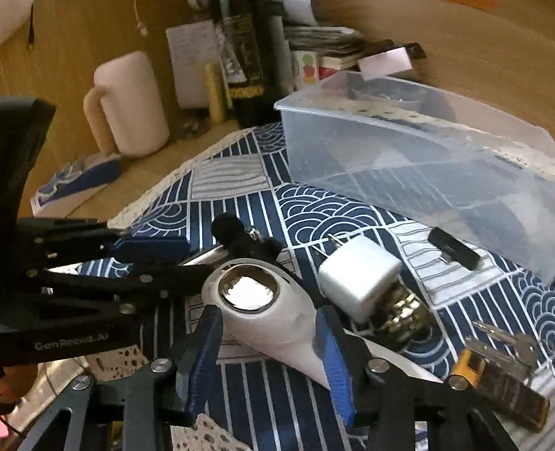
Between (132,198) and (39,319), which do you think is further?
(132,198)

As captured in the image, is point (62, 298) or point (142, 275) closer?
point (62, 298)

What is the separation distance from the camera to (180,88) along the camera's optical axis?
393 mm

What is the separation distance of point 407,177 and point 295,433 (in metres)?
0.17

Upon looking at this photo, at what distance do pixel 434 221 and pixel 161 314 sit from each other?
0.669 feet

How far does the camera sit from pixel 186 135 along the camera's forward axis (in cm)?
37.7

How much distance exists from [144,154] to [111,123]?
0.07 metres

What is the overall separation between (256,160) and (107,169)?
0.627 ft

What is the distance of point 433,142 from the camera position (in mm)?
146

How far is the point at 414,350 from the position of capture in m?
0.13

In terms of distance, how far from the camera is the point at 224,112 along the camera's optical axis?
396 millimetres

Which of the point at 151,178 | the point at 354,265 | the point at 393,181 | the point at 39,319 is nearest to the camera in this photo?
the point at 39,319

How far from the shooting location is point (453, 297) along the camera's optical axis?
145mm

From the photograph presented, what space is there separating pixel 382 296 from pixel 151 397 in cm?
11.4

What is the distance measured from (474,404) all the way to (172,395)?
89mm

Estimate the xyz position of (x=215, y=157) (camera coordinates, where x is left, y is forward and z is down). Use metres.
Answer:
(0.069, 0.296, -0.077)

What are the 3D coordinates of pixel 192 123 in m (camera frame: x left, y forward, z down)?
(0.135, 0.411, -0.168)

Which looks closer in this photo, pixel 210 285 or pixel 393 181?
pixel 210 285

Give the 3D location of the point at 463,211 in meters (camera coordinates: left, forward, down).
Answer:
(-0.131, 0.162, -0.012)

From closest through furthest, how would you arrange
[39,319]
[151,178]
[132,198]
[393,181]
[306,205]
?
[39,319] → [393,181] → [306,205] → [132,198] → [151,178]

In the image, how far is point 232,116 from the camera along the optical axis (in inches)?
16.01

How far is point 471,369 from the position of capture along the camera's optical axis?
0.10 m

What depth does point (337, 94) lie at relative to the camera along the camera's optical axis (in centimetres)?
28.3
